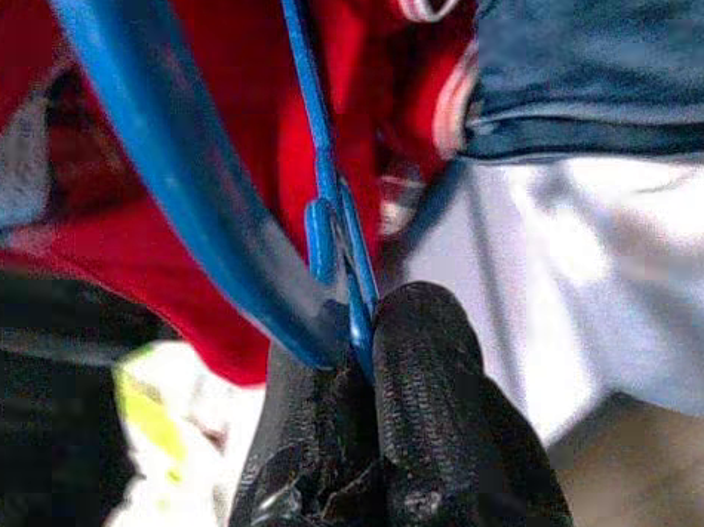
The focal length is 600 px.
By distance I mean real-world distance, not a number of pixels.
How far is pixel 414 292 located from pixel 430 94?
14.1 centimetres

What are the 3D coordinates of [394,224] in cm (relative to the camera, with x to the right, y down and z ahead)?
(2.0, -1.8, 28.7)

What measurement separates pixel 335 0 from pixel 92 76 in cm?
14.6

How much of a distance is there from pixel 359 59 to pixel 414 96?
3.1 centimetres

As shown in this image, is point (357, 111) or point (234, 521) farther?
point (357, 111)

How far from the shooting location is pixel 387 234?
0.296 metres

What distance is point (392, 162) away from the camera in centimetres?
25.1

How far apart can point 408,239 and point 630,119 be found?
147mm

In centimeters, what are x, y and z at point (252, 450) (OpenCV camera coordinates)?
(-1.1, 2.1, 6.6)

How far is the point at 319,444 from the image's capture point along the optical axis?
6.1cm

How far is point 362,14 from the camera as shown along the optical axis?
18.1cm

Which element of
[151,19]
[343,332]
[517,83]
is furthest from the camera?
[517,83]

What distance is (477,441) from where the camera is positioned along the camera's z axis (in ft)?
0.203

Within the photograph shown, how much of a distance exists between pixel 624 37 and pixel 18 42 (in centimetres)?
14.2

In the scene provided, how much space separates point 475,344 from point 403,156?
0.589 ft

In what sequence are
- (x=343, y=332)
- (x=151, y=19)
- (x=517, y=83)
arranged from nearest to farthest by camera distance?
(x=151, y=19), (x=343, y=332), (x=517, y=83)

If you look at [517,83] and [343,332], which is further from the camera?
[517,83]

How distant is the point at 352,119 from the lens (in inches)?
8.08

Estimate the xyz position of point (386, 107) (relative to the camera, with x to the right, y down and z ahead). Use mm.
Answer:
(12, -57, 220)

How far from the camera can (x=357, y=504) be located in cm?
6.0

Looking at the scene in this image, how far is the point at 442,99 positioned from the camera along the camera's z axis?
8.21 inches

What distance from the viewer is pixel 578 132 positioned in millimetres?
170

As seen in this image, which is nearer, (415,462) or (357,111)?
(415,462)
